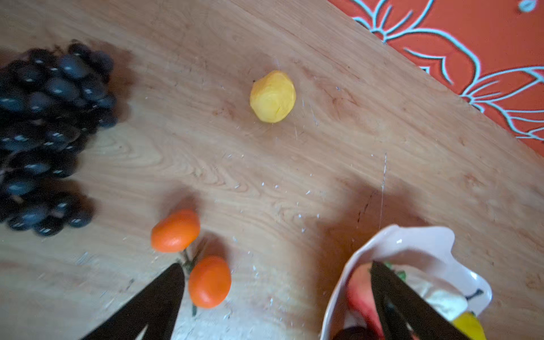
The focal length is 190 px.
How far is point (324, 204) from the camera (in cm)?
26.8
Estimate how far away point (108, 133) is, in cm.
20.4
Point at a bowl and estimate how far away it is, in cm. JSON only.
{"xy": [412, 238], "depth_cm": 24.3}
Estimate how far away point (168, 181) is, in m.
0.215
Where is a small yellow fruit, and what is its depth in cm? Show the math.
Pixel: (272, 96)
Endpoints: (252, 110), (293, 85)
Size in the image = √((293 − 252)² + (110 − 85)²) = 48 px
Real size ≈ 5.5 cm
Depth = focal length × real size / size in the image = 190 × 5.5 / 48 = 21.8 cm
